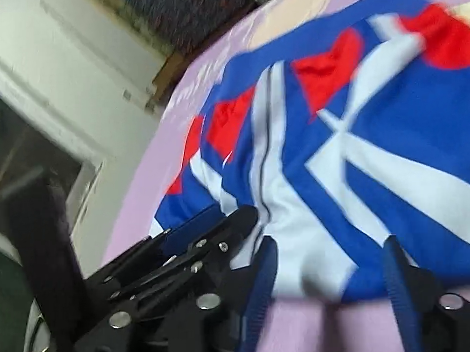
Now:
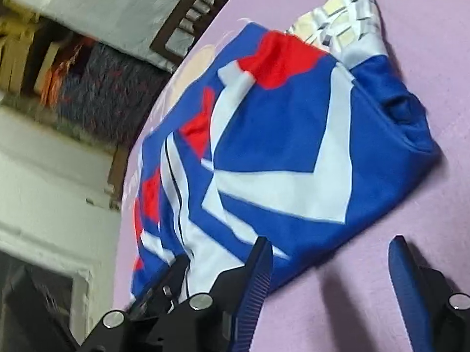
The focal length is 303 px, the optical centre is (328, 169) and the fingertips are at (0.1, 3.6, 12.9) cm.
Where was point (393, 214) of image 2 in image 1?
out of view
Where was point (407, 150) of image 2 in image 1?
out of view
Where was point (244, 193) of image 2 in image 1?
[386, 177]
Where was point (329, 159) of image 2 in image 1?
out of view
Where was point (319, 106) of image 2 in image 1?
out of view
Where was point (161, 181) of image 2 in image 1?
[250, 112]
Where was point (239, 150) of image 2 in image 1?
[389, 122]
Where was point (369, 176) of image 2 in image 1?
out of view
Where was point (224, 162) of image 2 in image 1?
[366, 128]
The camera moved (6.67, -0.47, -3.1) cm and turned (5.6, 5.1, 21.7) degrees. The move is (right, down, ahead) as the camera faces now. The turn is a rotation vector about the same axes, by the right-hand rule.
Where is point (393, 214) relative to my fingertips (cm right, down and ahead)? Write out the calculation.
Match in image 1: out of view, so can't triangulate
Estimated depth ≈ 13.4 cm
Right of the camera = (x − centre x) × depth ÷ focal length = (393 − 328) × 13.4 ÷ 303 = 2.9 cm
Down from the camera = (y − centre y) × depth ÷ focal length = (214 − 169) × 13.4 ÷ 303 = 2.0 cm
From the fingertips = (right, down, depth) − fingertips = (2.9, 2.0, 13.4) − (0.1, 3.6, 12.9) = (2.8, -1.6, 0.5) cm
Between the fingers? maybe
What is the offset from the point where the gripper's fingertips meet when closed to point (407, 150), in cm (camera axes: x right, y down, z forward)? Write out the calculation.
Match in image 1: out of view, so can't triangulate
Estimated depth ≈ 12.2 cm
Right of the camera = (x − centre x) × depth ÷ focal length = (407 − 328) × 12.2 ÷ 303 = 3.2 cm
Down from the camera = (y − centre y) × depth ÷ focal length = (150 − 169) × 12.2 ÷ 303 = -0.8 cm
From the fingertips = (right, down, depth) − fingertips = (3.2, -0.8, 12.2) − (0.1, 3.6, 12.9) = (3.1, -4.4, -0.7) cm
Between the fingers? no
